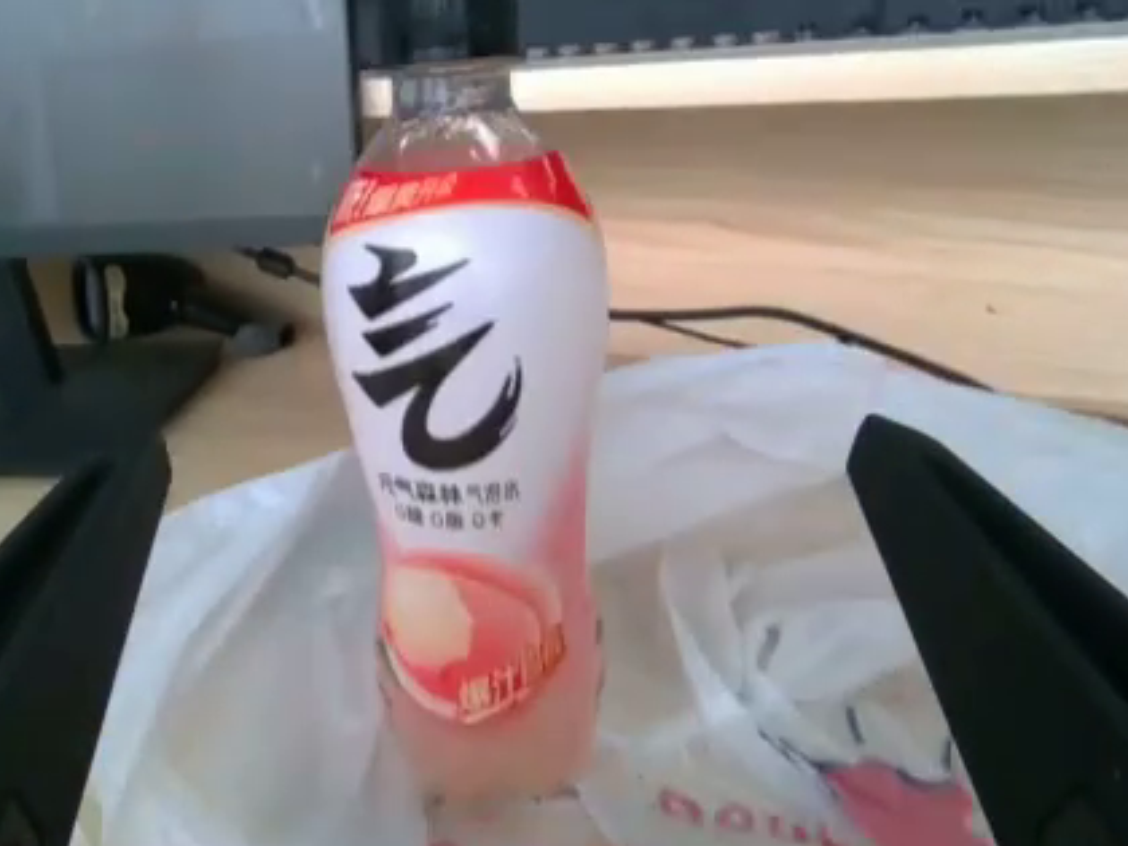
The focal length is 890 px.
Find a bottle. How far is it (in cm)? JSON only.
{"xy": [465, 253], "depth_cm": 17.9}
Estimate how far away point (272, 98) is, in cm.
43.5
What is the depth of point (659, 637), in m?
0.29
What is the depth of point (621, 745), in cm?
26.5
